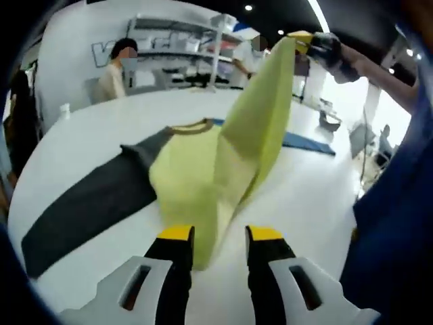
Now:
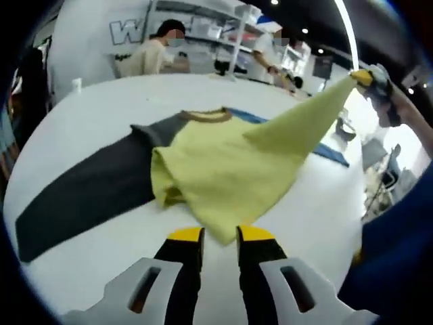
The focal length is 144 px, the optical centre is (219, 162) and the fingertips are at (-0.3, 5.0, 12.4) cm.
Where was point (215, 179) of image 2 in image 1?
[198, 187]
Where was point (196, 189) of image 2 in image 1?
[183, 200]
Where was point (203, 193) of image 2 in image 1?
[190, 203]
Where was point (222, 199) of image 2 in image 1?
[207, 204]
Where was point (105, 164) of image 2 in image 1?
[100, 183]
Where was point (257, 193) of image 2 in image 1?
[238, 194]
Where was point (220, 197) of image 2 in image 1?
[205, 203]
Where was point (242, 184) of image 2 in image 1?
[224, 188]
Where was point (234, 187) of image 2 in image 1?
[217, 192]
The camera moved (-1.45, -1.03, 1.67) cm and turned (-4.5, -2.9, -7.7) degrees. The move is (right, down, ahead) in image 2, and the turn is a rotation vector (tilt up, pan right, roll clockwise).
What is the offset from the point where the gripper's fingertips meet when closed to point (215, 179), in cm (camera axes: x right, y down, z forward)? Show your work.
In image 1: (198, 187)
Lens distortion: too large to triangulate
Depth by eye ≈ 17.0 cm
Right of the camera = (x - centre x) * depth / focal length = (215 - 219) * 17.0 / 144 = -0.5 cm
Down from the camera = (y - centre y) * depth / focal length = (179 - 162) * 17.0 / 144 = 2.0 cm
Offset = (right, down, depth) - fingertips = (-0.5, 2.0, 17.0) - (-0.3, 5.0, 12.4) = (-0.2, -3.0, 4.6) cm
Between the fingers? no
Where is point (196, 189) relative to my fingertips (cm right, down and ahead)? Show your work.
In image 1: (183, 200)
Lens distortion: small
Corrected for the turn = (183, 200) rotated by (4.5, 2.9, 7.7) degrees = (187, 183)
Shift in x = 187 - 196 = -9 px, too small to triangulate
Depth by eye ≈ 15.8 cm
Right of the camera = (x - centre x) * depth / focal length = (196 - 219) * 15.8 / 144 = -2.5 cm
Down from the camera = (y - centre y) * depth / focal length = (189 - 162) * 15.8 / 144 = 3.0 cm
Offset = (right, down, depth) - fingertips = (-2.5, 3.0, 15.8) - (-0.3, 5.0, 12.4) = (-2.2, -2.0, 3.4) cm
Between the fingers? no
